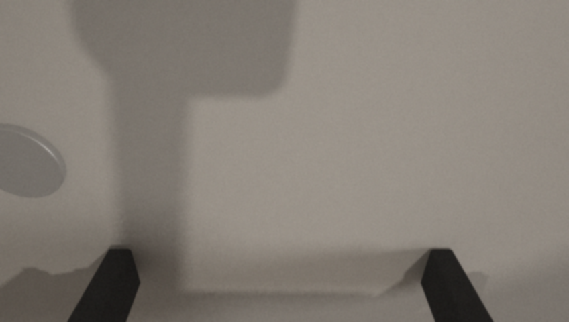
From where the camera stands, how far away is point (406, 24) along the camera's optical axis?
2.73 inches

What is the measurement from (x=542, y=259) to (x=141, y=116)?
11.2cm

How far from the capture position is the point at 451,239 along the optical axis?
10.4 cm

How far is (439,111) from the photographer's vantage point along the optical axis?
0.080 m

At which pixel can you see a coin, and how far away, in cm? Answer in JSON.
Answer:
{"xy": [29, 164], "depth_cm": 8.6}

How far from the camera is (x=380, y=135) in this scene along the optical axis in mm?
84

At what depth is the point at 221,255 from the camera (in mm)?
108

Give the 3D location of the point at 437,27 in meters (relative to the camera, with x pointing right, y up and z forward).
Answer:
(0.028, 0.024, 0.070)

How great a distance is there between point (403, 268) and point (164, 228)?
6.8 cm

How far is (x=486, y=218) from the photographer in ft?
0.325

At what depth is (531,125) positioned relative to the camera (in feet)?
0.270

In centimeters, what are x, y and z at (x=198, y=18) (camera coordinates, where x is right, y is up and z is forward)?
(-1.5, 2.5, 6.9)

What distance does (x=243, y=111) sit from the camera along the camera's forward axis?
8.0cm
